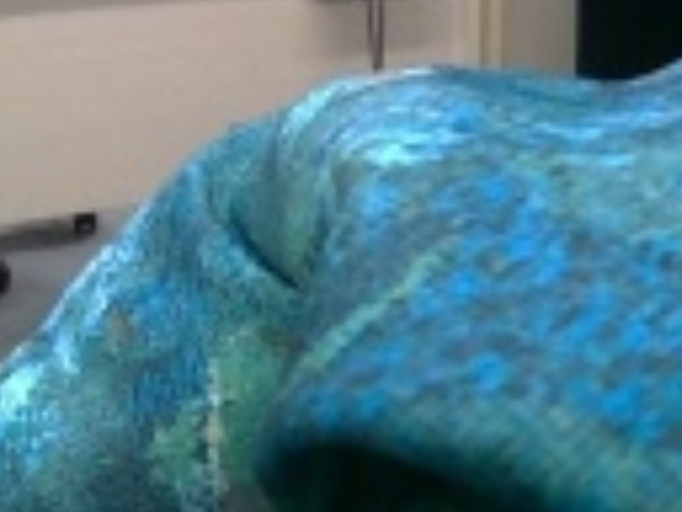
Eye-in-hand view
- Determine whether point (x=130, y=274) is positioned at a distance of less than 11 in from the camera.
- Yes
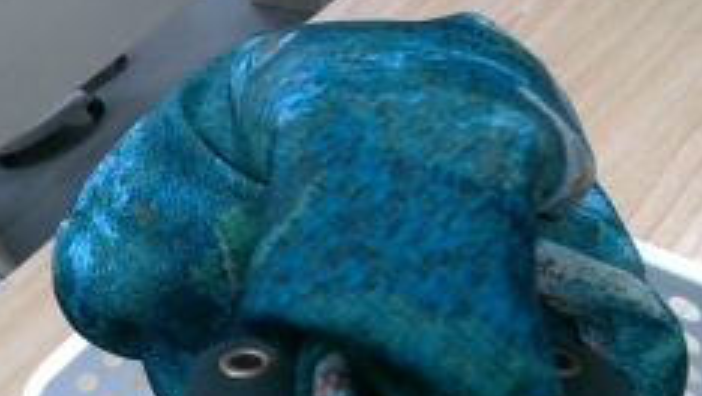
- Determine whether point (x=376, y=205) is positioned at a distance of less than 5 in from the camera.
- Yes
